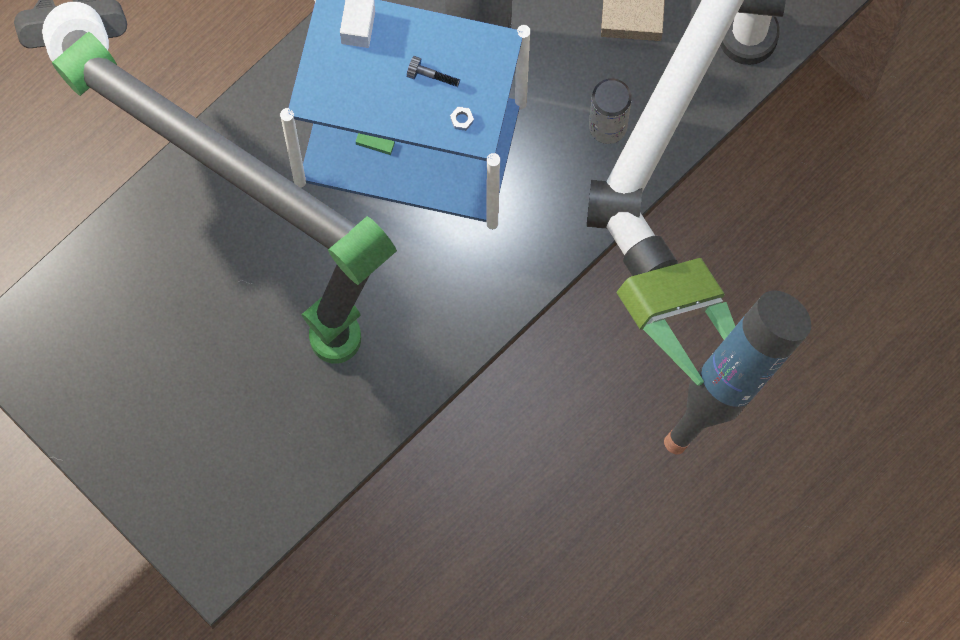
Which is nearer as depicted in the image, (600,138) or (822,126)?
(600,138)

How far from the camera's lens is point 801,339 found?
395.2 cm

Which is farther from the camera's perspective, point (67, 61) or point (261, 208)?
point (261, 208)

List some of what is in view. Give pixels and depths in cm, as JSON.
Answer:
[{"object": "block", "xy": [375, 143], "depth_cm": 432.8}]

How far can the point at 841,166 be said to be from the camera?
16.456 feet

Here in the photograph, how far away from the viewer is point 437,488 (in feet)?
16.05

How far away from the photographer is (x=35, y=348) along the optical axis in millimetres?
4289

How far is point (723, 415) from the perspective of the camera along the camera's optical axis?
406.5 cm

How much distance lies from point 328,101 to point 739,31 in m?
0.62

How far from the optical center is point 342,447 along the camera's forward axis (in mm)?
4257

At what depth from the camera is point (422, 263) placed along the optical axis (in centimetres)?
431.8

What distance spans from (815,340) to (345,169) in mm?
964

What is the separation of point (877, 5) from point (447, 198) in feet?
2.58

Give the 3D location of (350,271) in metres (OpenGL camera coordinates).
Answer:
(-0.145, 0.054, -3.555)

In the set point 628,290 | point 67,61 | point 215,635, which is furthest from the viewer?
point 215,635

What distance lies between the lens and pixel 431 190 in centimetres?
432.7

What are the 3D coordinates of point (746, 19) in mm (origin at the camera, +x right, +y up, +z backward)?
(357, 402, -4261)

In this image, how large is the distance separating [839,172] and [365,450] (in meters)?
1.12
